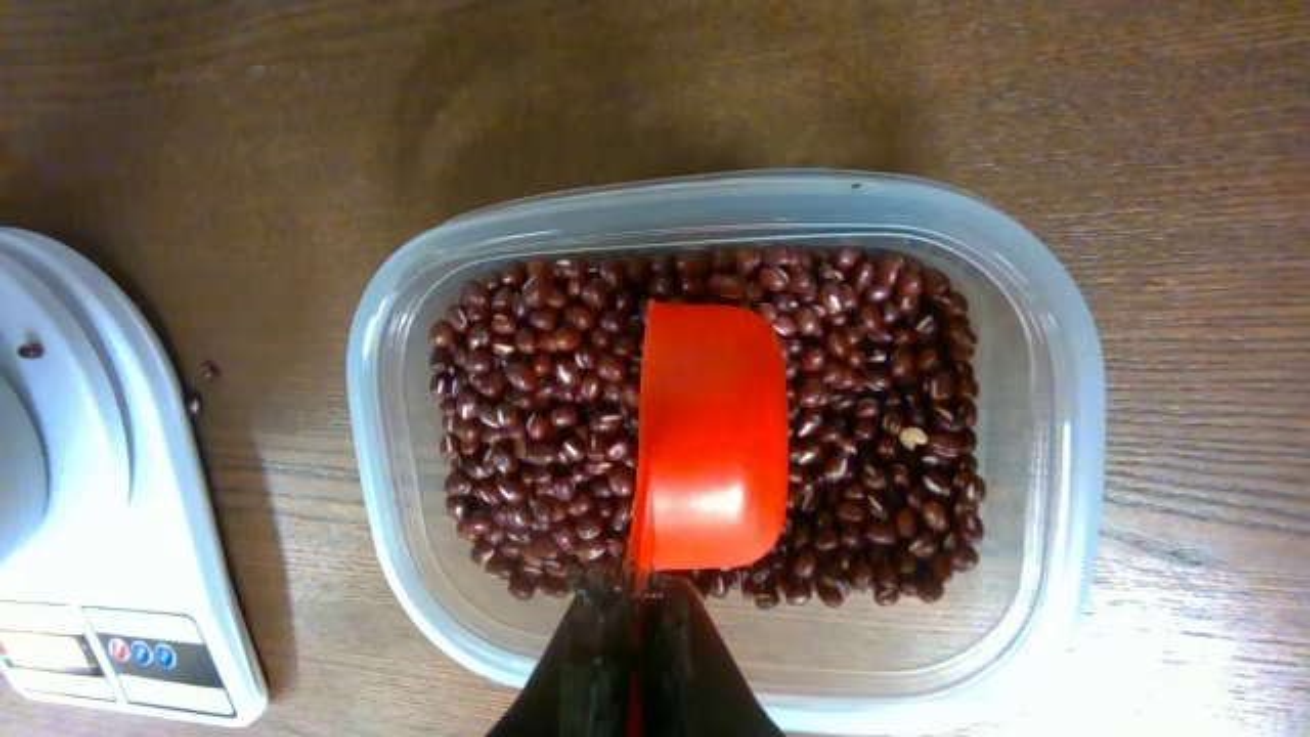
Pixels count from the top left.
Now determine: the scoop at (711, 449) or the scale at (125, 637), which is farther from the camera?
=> the scale
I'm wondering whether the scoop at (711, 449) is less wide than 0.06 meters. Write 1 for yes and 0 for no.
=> 1
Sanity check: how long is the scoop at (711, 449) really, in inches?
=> 2.1 inches
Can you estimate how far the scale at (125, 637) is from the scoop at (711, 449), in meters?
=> 0.313 meters
